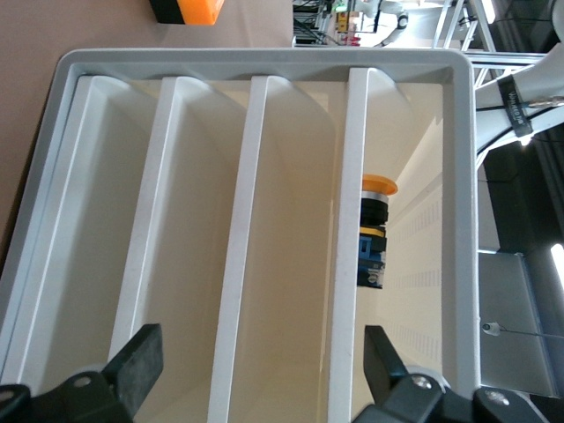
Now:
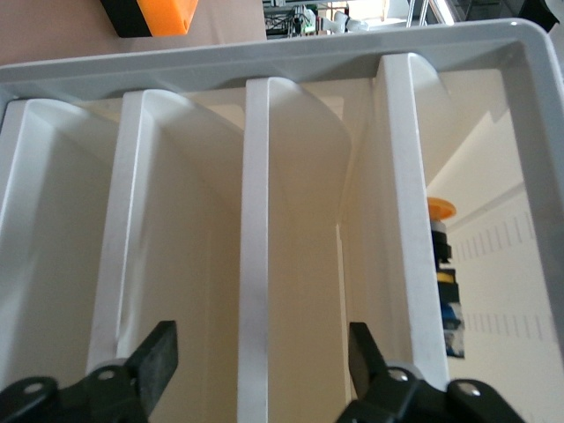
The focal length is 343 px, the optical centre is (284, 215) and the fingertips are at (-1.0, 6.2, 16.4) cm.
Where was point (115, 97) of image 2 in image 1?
[156, 79]
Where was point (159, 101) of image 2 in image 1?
[187, 86]
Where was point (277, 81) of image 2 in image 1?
[274, 79]
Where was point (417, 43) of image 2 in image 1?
[377, 61]
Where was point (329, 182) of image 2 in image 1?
[320, 160]
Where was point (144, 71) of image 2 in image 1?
[178, 63]
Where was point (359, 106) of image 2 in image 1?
[340, 101]
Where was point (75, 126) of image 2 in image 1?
[125, 99]
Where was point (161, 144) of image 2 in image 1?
[187, 118]
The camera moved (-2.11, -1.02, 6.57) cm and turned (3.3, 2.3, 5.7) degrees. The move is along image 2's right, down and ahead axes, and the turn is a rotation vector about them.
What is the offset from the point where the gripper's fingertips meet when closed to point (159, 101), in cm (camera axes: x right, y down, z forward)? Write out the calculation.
Match in image 1: (187, 86)
Lens distortion: small
With the camera's turn undone = (187, 86) rotated by (-3.3, -2.3, -5.7) degrees = (163, 117)
Shift in y = 117 - 101 = 16 px
Pixels from centre = 117 - 215 = -98 px
Depth = (focal length · move down - pixels from centre · move ahead) / shift = (343 · (-1.02) - (-98) · 6.57) / 16 = (-349.86 - (-643.86)) / 16 = 294 / 16 = 18.4 cm
Right of the camera = (x - centre x) · depth / focal length = (159 - 284) · 18.4 / 343 = -6.7 cm
Down from the camera = (y - centre y) · depth / focal length = (101 - 215) · 18.4 / 343 = -6.1 cm
Offset = (right, down, depth) - fingertips = (-6.7, -6.1, 18.4) - (-1.0, 6.2, 16.4) = (-5.7, -12.3, 2.0) cm
Between the fingers? no
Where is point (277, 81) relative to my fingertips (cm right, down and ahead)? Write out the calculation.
Match in image 1: (274, 79)
Lens distortion: small
With the camera's turn undone = (274, 79) rotated by (-3.3, -2.3, -5.7) degrees = (248, 103)
Shift in x = 248 - 277 = -29 px
Pixels from centre = 248 - 284 = -36 px
Depth = (focal length · move right - pixels from centre · move ahead) / shift = (343 · (-2.11) - (-36) · 6.57) / (-29) = (-723.73 - (-236.52)) / (-29) = -487.21 / (-29) = 16.8 cm
Right of the camera = (x - centre x) · depth / focal length = (277 - 284) · 16.8 / 343 = -0.3 cm
Down from the camera = (y - centre y) · depth / focal length = (81 - 215) · 16.8 / 343 = -6.6 cm
Offset = (right, down, depth) - fingertips = (-0.3, -6.6, 16.8) - (-1.0, 6.2, 16.4) = (0.7, -12.8, 0.4) cm
Between the fingers? no
